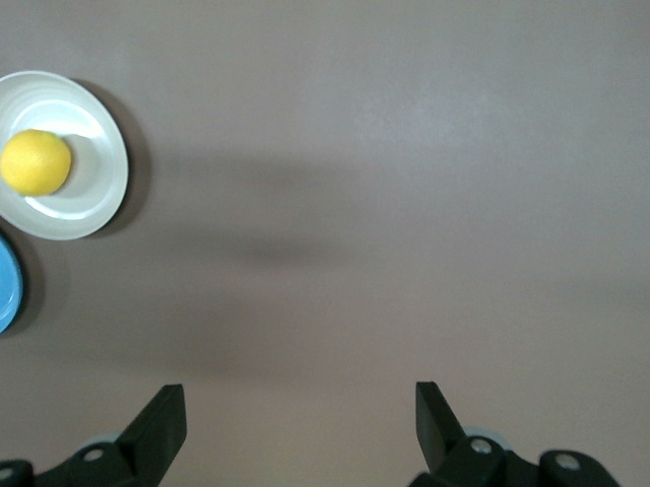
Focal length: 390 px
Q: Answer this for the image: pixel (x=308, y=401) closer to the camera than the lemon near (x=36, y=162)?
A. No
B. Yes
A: A
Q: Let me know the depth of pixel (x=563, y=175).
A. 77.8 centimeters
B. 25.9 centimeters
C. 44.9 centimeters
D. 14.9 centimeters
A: C
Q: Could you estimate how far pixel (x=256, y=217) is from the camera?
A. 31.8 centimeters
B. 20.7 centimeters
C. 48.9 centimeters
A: C
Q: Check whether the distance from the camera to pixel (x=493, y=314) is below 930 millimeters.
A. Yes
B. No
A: A
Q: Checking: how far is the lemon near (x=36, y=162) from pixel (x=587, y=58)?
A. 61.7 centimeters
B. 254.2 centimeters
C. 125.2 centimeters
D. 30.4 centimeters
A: A
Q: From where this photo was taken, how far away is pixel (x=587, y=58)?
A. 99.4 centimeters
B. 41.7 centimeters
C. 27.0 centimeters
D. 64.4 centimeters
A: B
